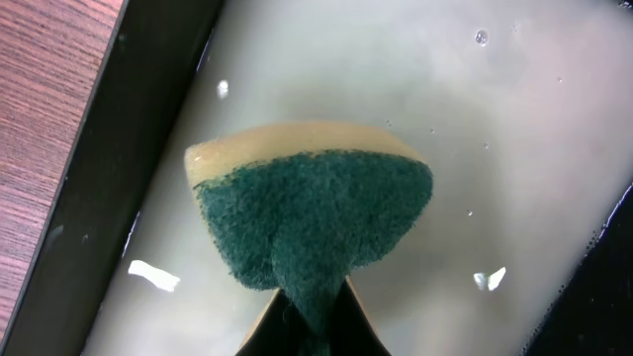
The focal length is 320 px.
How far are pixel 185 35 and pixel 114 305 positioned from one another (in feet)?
0.35

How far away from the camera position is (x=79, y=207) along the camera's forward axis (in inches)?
3.34

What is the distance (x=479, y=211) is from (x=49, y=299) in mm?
148

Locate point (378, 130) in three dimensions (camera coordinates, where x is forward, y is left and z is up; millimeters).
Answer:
(119, -23, 18)

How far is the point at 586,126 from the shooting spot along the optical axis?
0.12 meters

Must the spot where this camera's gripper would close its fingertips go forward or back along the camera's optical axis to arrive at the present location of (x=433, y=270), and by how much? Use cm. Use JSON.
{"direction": "forward", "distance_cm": 3.6}

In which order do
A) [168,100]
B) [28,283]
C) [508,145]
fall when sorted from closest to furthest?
[28,283], [168,100], [508,145]

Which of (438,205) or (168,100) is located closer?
(168,100)

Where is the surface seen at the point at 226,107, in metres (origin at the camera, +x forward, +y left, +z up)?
(0.115, 0.033, 0.026)

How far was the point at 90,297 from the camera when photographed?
4.44 inches

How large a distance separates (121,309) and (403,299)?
11.3cm

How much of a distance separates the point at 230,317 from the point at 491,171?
11.9 centimetres

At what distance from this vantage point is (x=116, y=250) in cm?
11.5

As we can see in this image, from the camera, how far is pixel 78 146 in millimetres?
75

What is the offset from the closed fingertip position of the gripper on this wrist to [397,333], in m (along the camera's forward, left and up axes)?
(0.041, -0.035, -0.032)

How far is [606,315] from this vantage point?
0.12 metres

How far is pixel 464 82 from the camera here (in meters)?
0.12

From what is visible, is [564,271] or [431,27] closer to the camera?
[431,27]

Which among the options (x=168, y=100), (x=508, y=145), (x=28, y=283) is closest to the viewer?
(x=28, y=283)

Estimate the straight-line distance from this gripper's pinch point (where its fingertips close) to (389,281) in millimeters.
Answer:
48

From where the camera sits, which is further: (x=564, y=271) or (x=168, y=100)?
(x=564, y=271)

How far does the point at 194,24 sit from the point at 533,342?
181 millimetres

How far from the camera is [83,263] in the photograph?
3.89 inches

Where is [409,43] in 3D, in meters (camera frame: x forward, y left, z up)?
(0.115, -0.033, 0.049)

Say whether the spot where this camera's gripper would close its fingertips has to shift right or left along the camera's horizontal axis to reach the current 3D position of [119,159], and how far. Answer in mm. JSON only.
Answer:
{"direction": "left", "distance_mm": 56}

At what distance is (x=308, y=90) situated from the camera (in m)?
0.12

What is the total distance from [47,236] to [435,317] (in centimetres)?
13.8
